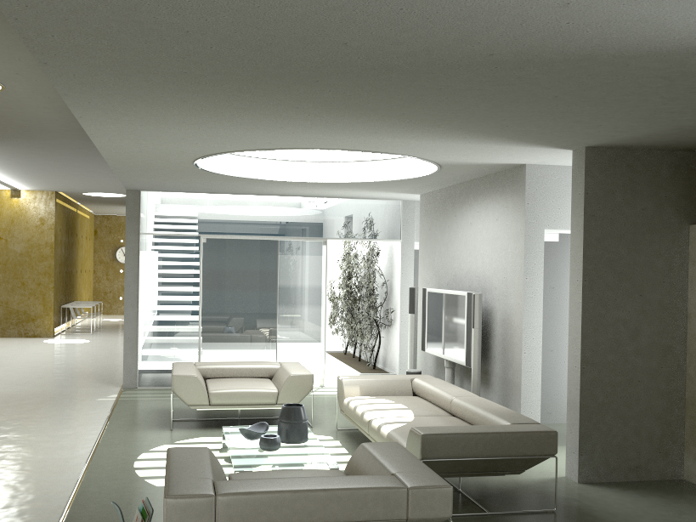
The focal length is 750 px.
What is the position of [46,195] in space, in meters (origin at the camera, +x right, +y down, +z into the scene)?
(-6.75, -1.47, 16.64)

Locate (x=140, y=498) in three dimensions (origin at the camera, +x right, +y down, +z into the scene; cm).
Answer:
(-150, 172, 536)

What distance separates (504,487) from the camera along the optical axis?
5.91 metres

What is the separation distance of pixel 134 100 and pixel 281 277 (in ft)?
20.0

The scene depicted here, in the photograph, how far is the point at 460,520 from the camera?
5.09 meters

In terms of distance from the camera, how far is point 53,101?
24.5 ft

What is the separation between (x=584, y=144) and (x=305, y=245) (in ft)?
17.4

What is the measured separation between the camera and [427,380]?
7.55m

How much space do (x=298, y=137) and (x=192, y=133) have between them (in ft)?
2.68

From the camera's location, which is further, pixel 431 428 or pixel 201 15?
pixel 431 428

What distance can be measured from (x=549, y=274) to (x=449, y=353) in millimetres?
1572

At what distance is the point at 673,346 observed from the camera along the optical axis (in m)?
6.29

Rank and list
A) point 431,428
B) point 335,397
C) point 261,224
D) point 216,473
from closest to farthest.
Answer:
point 216,473 < point 431,428 < point 335,397 < point 261,224

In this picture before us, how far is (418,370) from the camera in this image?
9223mm

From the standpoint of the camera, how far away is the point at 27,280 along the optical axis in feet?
54.3

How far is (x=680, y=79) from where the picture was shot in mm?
3984

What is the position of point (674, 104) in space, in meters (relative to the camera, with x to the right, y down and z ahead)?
(1.94, -0.93, 4.58)

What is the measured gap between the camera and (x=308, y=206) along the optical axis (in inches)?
422

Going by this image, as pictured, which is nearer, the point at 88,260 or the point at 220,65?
the point at 220,65

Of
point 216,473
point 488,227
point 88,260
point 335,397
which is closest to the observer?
point 216,473

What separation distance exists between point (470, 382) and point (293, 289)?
325cm

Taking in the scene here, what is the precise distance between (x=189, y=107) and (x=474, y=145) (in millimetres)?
2447

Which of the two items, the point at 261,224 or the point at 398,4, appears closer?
the point at 398,4
